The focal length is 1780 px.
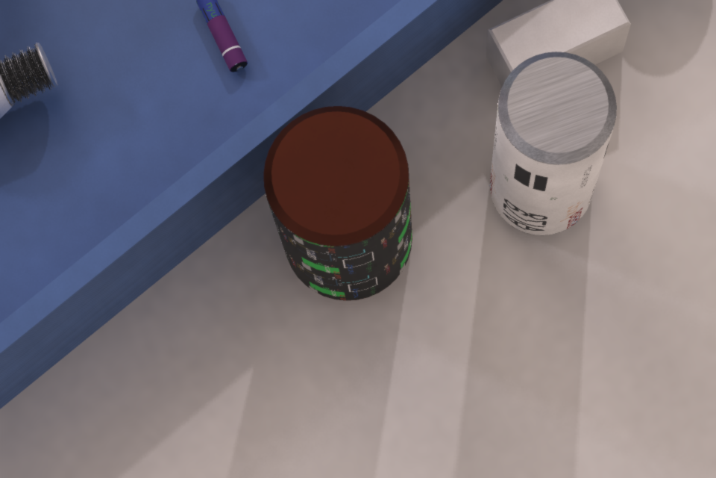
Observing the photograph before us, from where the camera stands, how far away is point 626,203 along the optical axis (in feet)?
3.009

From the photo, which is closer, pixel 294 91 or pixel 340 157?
pixel 340 157

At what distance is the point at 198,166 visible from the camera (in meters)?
0.853

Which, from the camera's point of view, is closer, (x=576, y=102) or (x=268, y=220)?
(x=576, y=102)

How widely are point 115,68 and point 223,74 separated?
58mm

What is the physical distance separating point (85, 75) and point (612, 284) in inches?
11.75

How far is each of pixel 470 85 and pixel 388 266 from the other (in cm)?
12.4

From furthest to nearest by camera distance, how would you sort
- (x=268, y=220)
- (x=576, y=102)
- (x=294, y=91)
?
1. (x=268, y=220)
2. (x=294, y=91)
3. (x=576, y=102)

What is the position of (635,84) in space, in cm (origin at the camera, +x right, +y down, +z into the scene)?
(14.6, -8.1, 93.3)

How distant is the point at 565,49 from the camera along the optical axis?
2.935 feet

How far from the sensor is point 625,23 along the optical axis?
0.897 metres

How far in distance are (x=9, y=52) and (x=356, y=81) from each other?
0.651 feet

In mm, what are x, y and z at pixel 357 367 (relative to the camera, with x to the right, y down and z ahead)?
(0, 65, 902)

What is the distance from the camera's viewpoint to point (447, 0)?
88.1cm

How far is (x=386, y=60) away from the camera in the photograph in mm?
890

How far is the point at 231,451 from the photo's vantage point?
89.4 cm

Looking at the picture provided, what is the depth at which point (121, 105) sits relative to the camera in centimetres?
93.9
